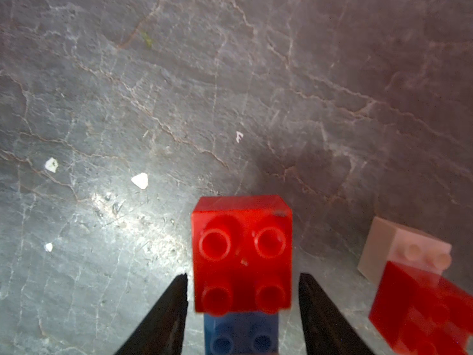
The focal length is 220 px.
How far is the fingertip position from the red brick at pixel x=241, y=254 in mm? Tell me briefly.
Roughly 39 millimeters.
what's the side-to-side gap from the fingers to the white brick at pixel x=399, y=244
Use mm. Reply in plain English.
Roughly 81 millimeters to the right for the white brick at pixel x=399, y=244.
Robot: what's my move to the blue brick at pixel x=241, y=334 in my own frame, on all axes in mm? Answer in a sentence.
Go 0 millimeters to the left, 9 millimeters down and 12 millimeters back.
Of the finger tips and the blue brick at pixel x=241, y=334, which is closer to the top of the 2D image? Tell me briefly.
The finger tips are nearer the top of the 2D image than the blue brick at pixel x=241, y=334.
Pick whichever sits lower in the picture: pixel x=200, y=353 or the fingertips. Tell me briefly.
In the picture, pixel x=200, y=353 appears lower than the fingertips.
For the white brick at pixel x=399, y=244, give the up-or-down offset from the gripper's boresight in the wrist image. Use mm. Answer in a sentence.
Move 5 millimeters up.
